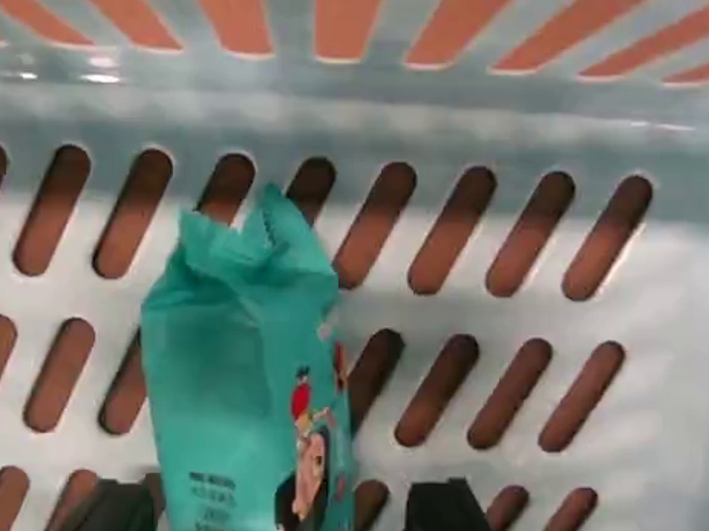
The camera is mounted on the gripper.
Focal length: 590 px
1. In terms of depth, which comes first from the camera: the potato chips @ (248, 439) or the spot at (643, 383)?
The potato chips @ (248, 439)
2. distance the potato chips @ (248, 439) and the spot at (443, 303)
~2.8 inches
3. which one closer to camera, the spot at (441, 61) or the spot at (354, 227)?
The spot at (441, 61)
